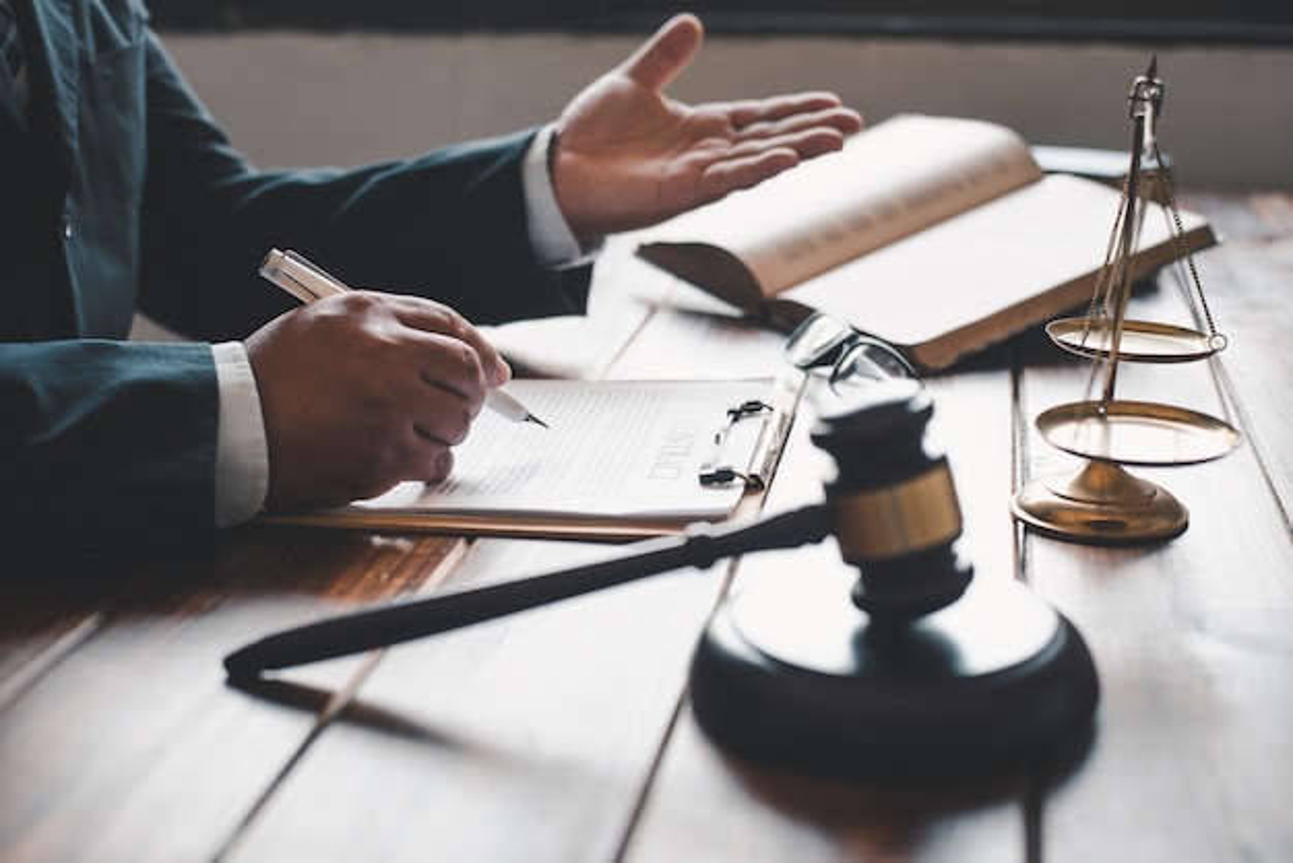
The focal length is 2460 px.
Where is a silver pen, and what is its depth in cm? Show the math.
Position in the image: (327, 285)
Edge pixels: (265, 257), (546, 426)
Size in pixels = √((546 - 265)² + (426 - 257)²) = 328 px
True size ≈ 16.1 cm
Distance = focal length · true size / size in pixels = 2460 · 16.1 / 328 = 120.8 cm
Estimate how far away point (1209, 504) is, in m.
1.12
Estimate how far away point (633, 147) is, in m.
1.51
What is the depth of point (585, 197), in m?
1.48
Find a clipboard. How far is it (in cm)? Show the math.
Position in the image: (593, 465)
Edge pixels: (263, 519), (792, 420)
Size in pixels = √((792 - 263)² + (519 - 420)²) = 538 px
True size ≈ 25.6 cm
Distance = focal length · true size / size in pixels = 2460 · 25.6 / 538 = 117.1 cm
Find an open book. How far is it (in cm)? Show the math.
Position in the image: (916, 238)
Edge pixels: (639, 246), (1209, 230)
Size in pixels = √((1209 - 639)² + (246 - 230)²) = 570 px
True size ≈ 35.1 cm
Distance = focal length · true size / size in pixels = 2460 · 35.1 / 570 = 151.5 cm
